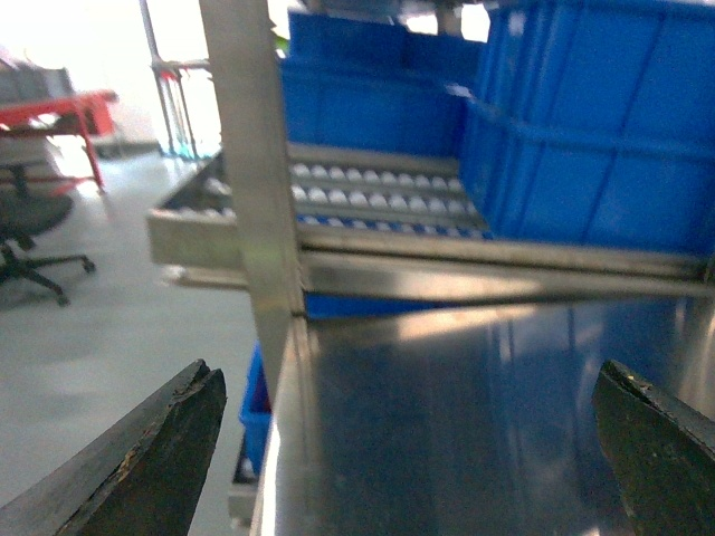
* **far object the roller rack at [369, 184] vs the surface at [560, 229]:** The roller rack at [369, 184]
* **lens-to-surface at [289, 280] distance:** 56.0 cm
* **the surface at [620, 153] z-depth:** 60.5 cm
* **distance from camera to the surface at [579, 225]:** 65.9 cm
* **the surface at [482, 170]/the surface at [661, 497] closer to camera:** The surface at [661, 497]
